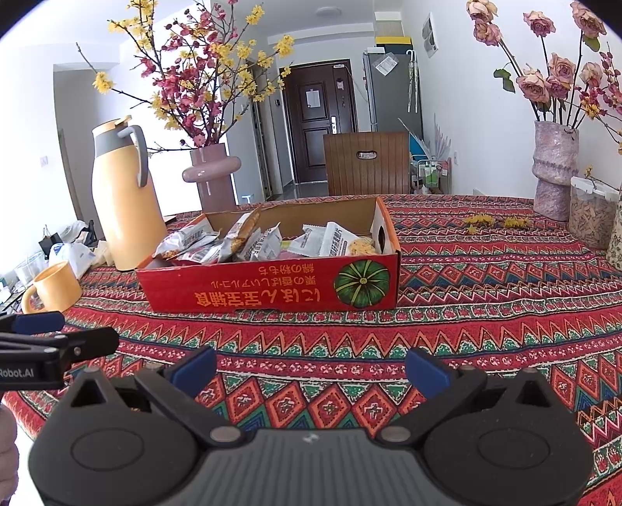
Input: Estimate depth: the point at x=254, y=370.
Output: 25.5 cm
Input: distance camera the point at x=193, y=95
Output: 46.8 cm
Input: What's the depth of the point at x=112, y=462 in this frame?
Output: 3.8 cm
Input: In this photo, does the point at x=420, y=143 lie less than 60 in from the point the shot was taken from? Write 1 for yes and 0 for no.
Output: 0
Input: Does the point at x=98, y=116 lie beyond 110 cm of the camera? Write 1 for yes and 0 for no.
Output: 1
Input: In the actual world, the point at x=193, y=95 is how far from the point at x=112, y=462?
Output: 63.2 cm
